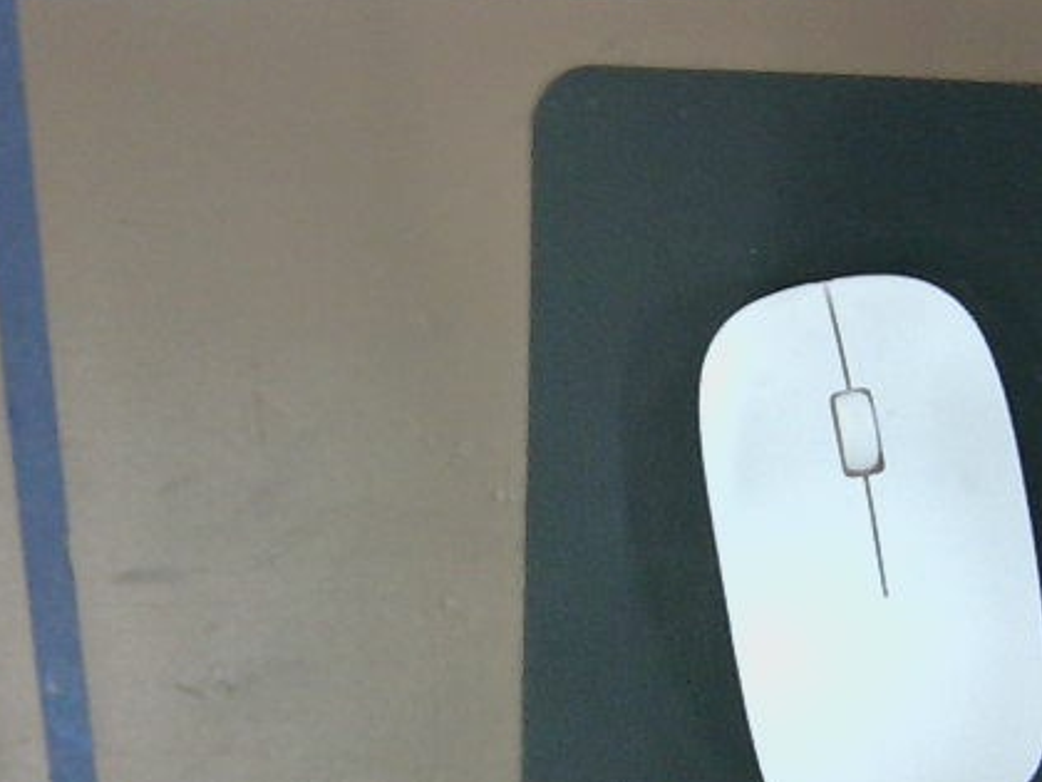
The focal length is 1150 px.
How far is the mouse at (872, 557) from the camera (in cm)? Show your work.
Physical size: about 5.8 cm
Endpoints: (723, 582), (1034, 530)
Size in the image = sqrt((1034 - 723)^2 + (582 - 530)^2) = 315 px
Distance from the camera = focal length * physical size / size in the image = 1150 * 5.8 / 315 = 21.2 cm
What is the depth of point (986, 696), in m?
0.217
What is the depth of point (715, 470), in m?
0.212
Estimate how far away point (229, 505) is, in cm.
23.4
